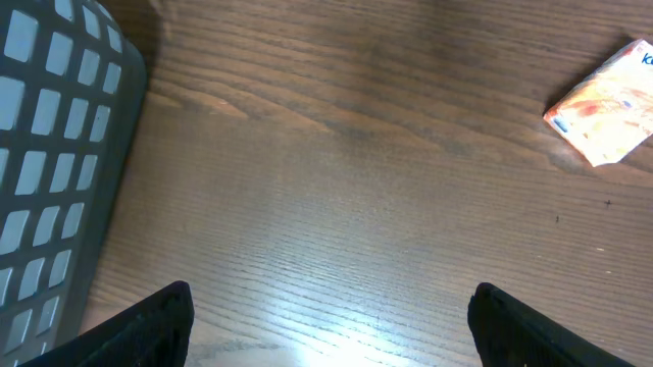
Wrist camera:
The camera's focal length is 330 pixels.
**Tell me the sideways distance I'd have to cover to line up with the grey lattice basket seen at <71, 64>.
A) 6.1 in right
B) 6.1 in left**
B) 6.1 in left

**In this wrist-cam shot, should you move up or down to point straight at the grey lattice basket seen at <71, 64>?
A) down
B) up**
B) up

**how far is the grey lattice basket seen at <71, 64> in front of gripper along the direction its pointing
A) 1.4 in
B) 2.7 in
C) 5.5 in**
C) 5.5 in

